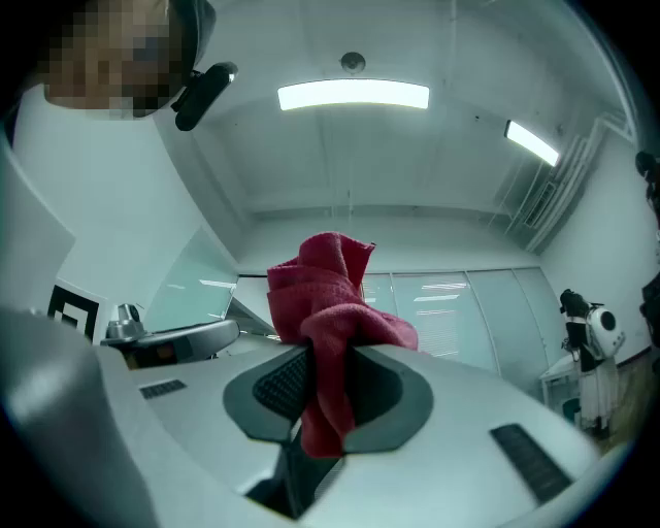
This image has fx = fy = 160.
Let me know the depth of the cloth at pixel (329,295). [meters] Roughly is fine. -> 0.1
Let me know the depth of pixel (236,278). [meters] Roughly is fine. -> 1.7
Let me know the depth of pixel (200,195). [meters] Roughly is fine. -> 1.4
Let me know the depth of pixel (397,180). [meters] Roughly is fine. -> 1.7
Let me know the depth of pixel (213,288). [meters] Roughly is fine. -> 1.4
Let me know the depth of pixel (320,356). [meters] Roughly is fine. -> 0.1
